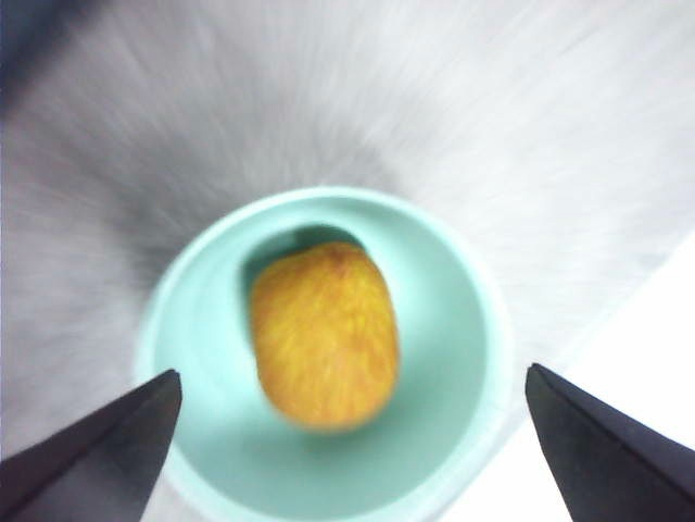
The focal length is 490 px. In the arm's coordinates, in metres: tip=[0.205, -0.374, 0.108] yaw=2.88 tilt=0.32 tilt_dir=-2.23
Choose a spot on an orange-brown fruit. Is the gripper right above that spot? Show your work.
Orange-brown fruit: pixel (325, 332)
Spot straight below the gripper: (341, 339)
Gap right in the image ≈ -0.005 m
Gap up in the image ≈ 0.003 m
Image right, in the arm's axes = (cos(yaw), sin(yaw)) = (cos(2.88), sin(2.88)) = (-0.966, 0.259)
Image up, in the arm's axes = (-sin(yaw), cos(yaw)) = (-0.259, -0.966)
Move = gap right × image right + gap up × image up = -0.005 × (-0.966, 0.259) + 0.003 × (-0.259, -0.966) = (0.004, -0.004) m
Goal = tip + move = (0.205, -0.374) + (0.004, -0.004) = (0.209, -0.378) m
Length of the move = √(0.004² + (-0.004)²) = 0.006 m
Lined up (within 0.02 m)? 0.006 < 0.02, so yes
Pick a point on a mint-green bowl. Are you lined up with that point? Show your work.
Mint-green bowl: pixel (456, 325)
Spot straight below the gripper: (341, 339)
Gap right in the image ≈ 0.044 m
Gap up in the image ≈ 0.002 m
Image right, in the arm's axes = (cos(yaw), sin(yaw)) = (cos(2.88), sin(2.88)) = (-0.966, 0.259)
Image up, in the arm's axes = (-sin(yaw), cos(yaw)) = (-0.259, -0.966)
Move = gap right × image right + gap up × image up = 0.044 × (-0.966, 0.259) + 0.002 × (-0.259, -0.966) = (-0.043, 0.009) m
Goal = tip + move = (0.205, -0.374) + (-0.043, 0.009) = (0.162, -0.365) m
Length of the move = √((-0.043)² + 0.009²) = 0.044 m
Lined up (within 0.02 m)? 0.044 ≥ 0.02, so no
